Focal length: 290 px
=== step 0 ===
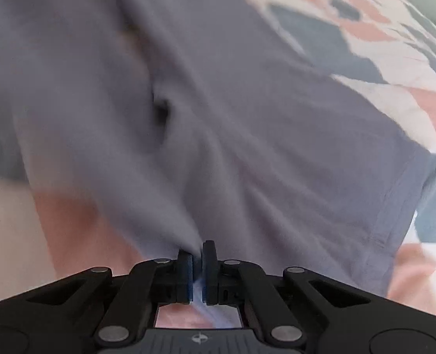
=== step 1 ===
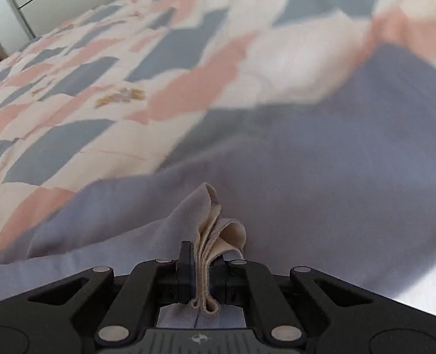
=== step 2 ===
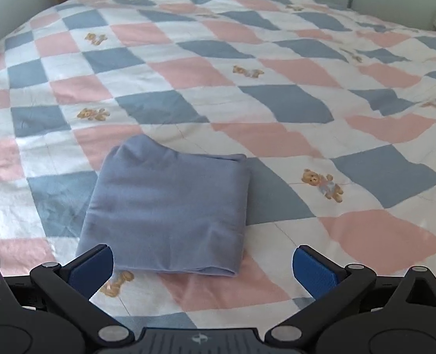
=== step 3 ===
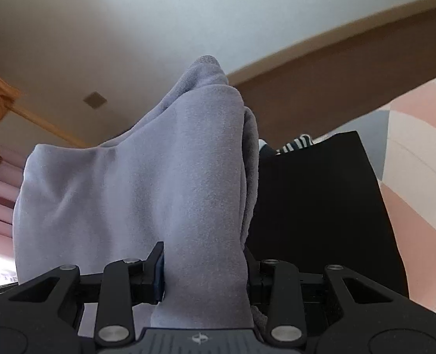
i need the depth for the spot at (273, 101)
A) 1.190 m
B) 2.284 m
A
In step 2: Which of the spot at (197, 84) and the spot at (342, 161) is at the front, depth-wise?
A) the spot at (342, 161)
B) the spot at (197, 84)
A
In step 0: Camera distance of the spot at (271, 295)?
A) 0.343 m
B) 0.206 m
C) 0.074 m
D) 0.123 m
C
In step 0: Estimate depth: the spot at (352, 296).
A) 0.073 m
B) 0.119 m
A
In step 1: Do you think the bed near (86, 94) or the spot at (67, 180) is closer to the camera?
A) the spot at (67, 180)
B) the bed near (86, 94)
A
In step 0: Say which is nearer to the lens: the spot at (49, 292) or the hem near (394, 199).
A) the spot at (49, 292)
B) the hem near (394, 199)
A
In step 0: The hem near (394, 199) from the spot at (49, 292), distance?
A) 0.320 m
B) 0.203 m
A
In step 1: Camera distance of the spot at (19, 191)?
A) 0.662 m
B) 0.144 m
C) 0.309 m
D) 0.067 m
C
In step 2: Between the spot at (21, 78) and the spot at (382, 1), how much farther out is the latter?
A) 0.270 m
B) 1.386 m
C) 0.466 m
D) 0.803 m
D
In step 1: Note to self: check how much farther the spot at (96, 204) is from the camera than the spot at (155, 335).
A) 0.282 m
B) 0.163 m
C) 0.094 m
B
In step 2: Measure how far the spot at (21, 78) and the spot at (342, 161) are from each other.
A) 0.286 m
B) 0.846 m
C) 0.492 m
B
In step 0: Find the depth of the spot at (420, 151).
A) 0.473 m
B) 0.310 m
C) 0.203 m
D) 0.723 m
B
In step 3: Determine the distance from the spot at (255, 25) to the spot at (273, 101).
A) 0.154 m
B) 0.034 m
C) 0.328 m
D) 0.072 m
C
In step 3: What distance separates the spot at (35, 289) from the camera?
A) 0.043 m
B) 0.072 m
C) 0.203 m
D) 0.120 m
B
